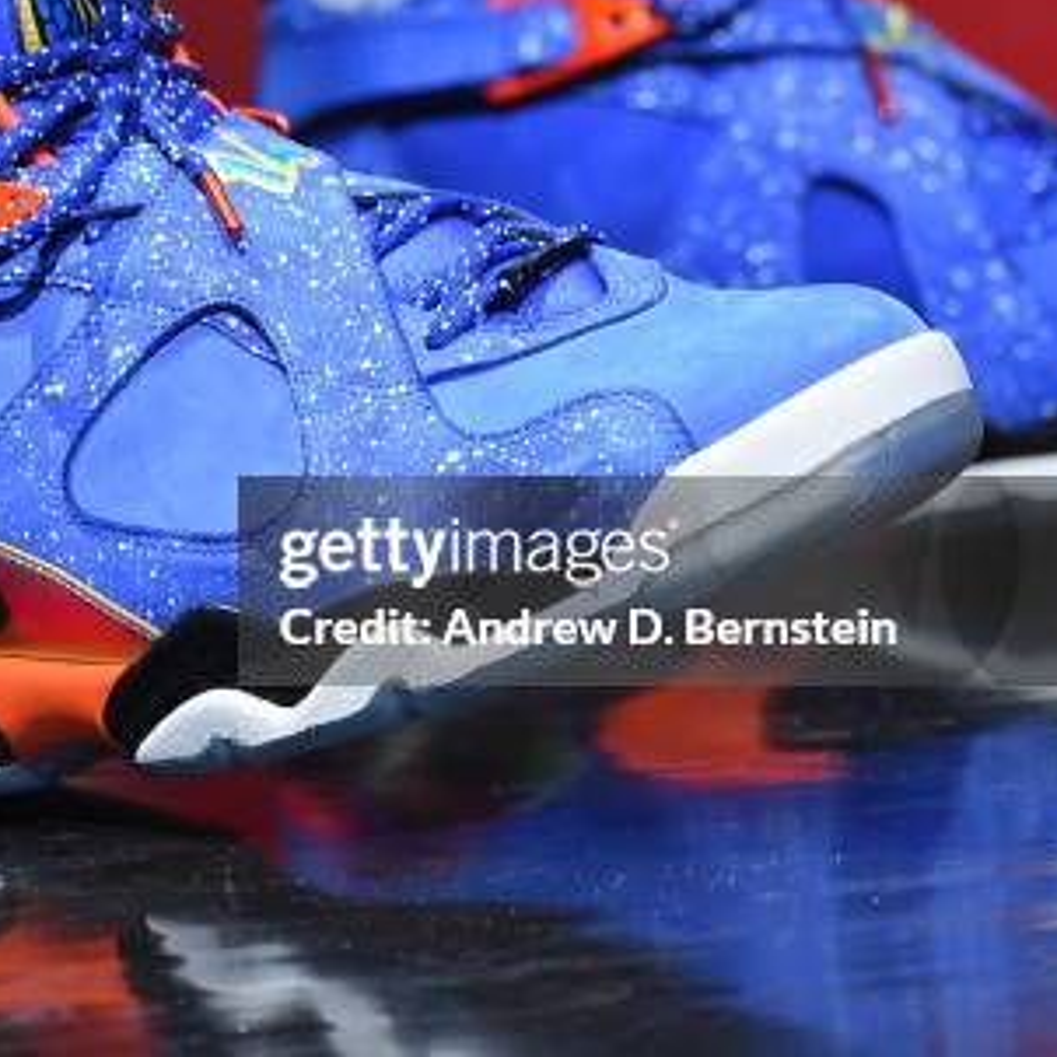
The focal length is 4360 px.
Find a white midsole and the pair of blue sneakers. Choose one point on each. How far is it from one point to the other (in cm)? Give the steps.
White midsole: pixel (736, 453), depth: about 96.1 cm
Pair of blue sneakers: pixel (120, 344), depth: about 100.0 cm
Difference across the image: about 13.7 cm
Depth difference = 100.0 - 96.1 = 3.9 cm
Total distance = sqrt(difference across the image^2 + depth difference^2) = sqrt(13.7^2 + 3.9^2) = 14.2 cm
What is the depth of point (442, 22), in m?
1.289
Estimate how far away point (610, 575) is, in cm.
95.2
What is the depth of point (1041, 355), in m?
1.222
